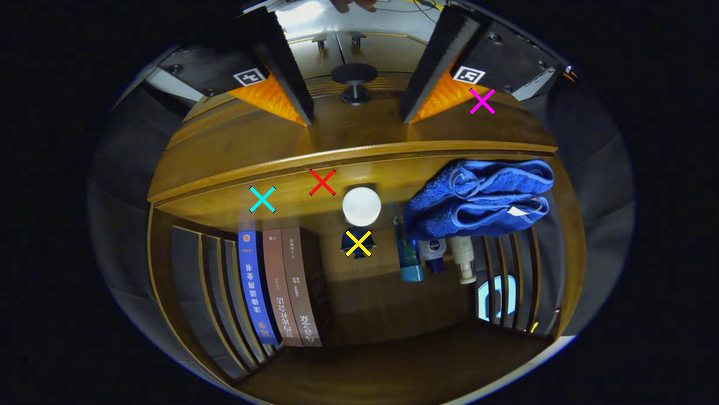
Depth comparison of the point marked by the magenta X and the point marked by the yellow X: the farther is the point marked by the yellow X.
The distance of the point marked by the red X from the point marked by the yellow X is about 211 mm.
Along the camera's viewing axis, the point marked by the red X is 161 mm out.
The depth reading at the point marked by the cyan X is 176 mm.
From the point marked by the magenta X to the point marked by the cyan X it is 261 mm.
